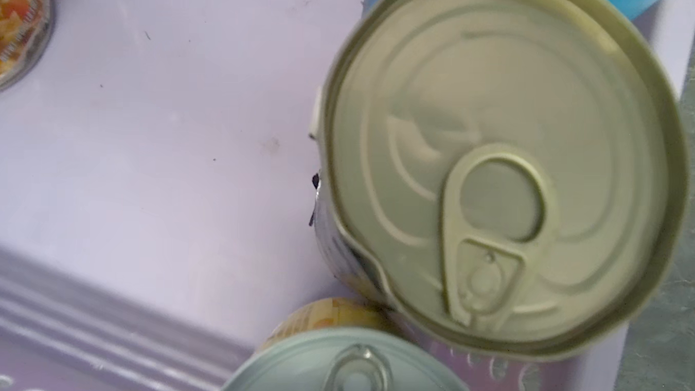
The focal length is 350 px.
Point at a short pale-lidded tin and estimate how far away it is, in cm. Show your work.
Pixel: (503, 194)
Opposite edges: (317, 125), (686, 187)
Apparent span = √((686 − 317)² + (187 − 125)²) = 374 px
Physical span ≈ 7.2 cm
Depth = focal length × physical span / apparent span = 350 × 7.2 / 374 = 6.7 cm
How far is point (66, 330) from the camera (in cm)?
14.9
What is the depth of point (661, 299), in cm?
18.2
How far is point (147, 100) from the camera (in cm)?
16.3
